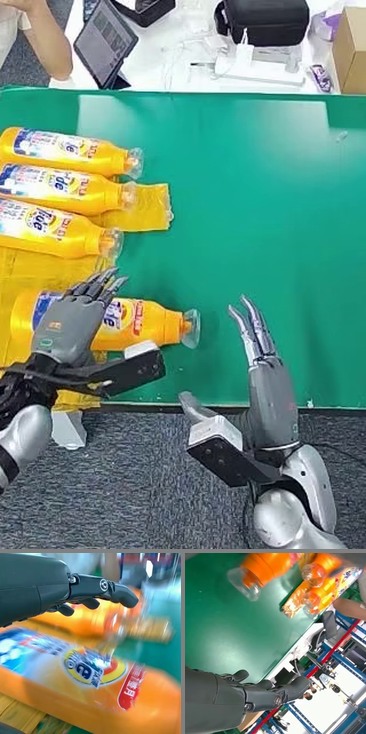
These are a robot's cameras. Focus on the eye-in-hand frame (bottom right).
The orange bottle near column 258, row 570 lies at roughly 244 millimeters from the camera.
The spot at column 275, row 569 has a depth from the camera of 256 millimeters.
The camera is separated from the spot at column 265, row 562 by 241 millimeters.
Looking at the spot at column 276, row 562 and the spot at column 286, row 575, what sits nearer the lens is the spot at column 276, row 562.
The distance from the camera to the spot at column 240, row 561 is 268 millimeters.
Relative to the camera, the spot at column 267, row 574 sits at a depth of 254 millimeters.
From where the picture was taken, the spot at column 246, row 572 is about 248 millimeters away.
